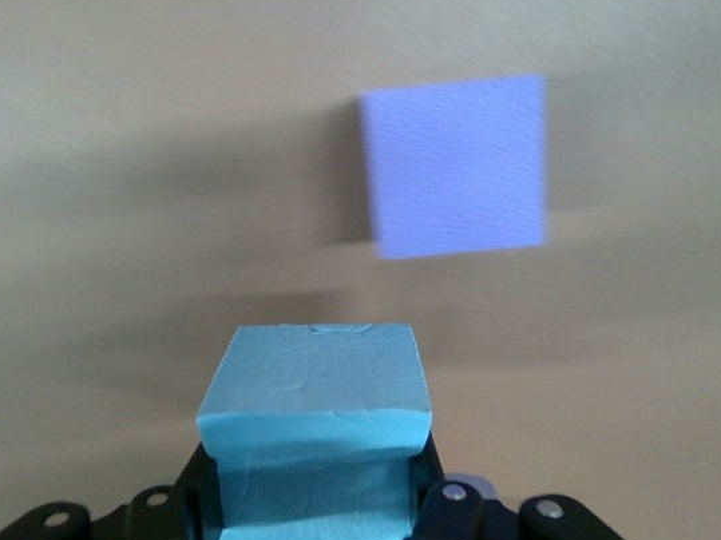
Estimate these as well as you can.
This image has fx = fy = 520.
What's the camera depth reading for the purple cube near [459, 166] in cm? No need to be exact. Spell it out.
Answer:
Seventeen centimetres
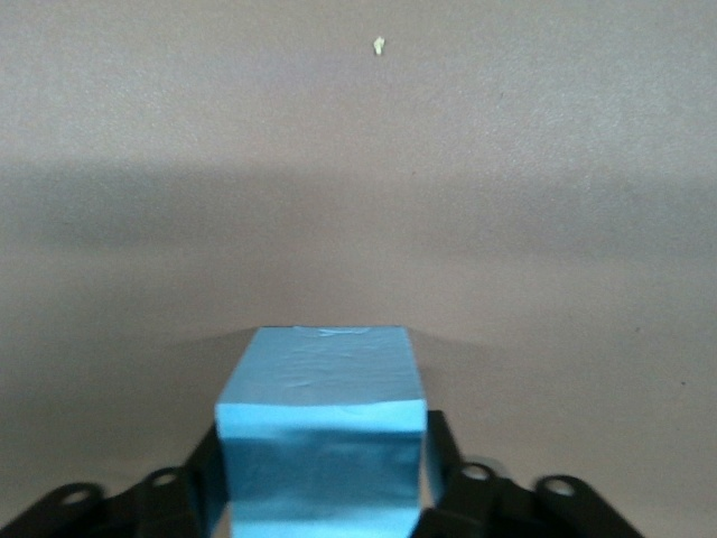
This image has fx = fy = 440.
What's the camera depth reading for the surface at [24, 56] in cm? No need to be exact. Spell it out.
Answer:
Fifteen centimetres
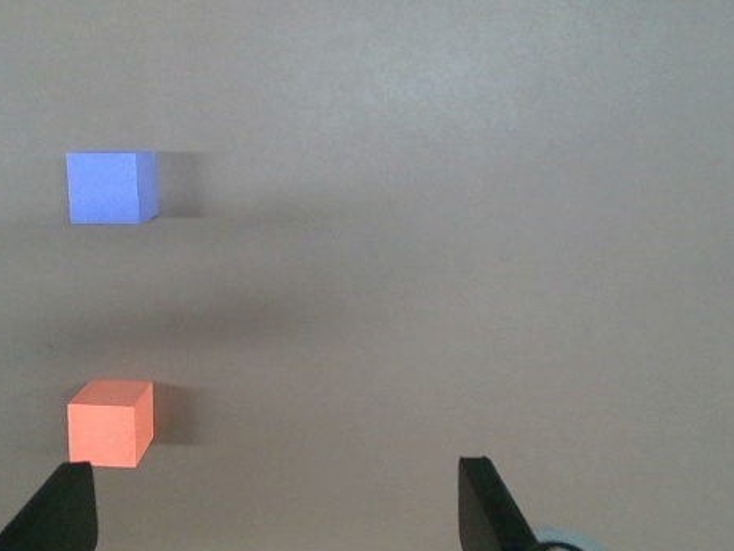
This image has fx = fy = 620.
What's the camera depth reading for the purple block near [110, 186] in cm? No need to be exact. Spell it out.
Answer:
Fifty centimetres
